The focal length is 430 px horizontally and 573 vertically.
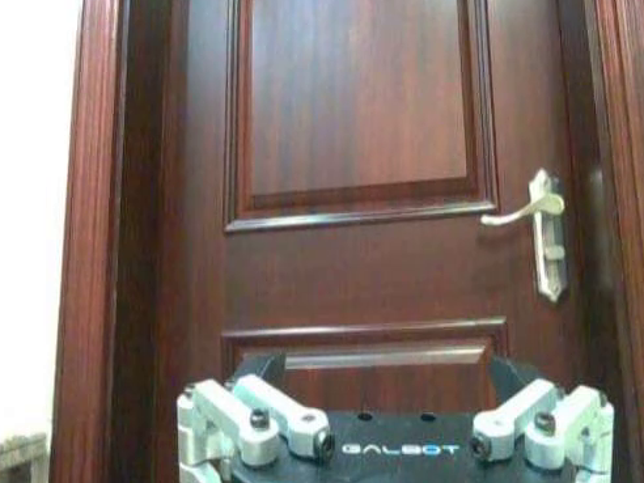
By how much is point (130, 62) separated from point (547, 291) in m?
0.698

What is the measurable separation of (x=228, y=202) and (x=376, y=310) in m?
0.284

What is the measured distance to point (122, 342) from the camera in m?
0.665

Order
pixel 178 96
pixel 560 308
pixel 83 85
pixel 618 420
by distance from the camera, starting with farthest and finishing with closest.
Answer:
pixel 178 96 → pixel 83 85 → pixel 560 308 → pixel 618 420

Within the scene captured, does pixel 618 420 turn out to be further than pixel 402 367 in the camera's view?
No

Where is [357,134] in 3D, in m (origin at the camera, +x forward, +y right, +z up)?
(0.698, 0.061, 0.133)

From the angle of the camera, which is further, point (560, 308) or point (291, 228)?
point (291, 228)

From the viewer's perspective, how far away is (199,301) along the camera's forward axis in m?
0.727

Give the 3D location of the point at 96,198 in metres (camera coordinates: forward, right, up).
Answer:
(0.669, -0.334, 0.049)

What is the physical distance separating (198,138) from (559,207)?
23.29 inches

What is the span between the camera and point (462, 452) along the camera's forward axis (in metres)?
0.126

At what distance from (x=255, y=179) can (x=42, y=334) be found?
0.347 m

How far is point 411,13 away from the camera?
69.8 cm

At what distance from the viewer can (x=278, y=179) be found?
0.720 m

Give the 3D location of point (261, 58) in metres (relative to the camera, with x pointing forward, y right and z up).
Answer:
(0.752, -0.104, 0.241)

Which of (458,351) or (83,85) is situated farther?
(83,85)

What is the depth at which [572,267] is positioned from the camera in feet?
1.947

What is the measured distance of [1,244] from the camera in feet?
2.309

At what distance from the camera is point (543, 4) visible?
0.647 metres

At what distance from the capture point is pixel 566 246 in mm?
599

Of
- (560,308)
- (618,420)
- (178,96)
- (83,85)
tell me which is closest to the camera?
(618,420)

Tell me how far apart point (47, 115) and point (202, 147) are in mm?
233

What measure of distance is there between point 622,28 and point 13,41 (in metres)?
0.933
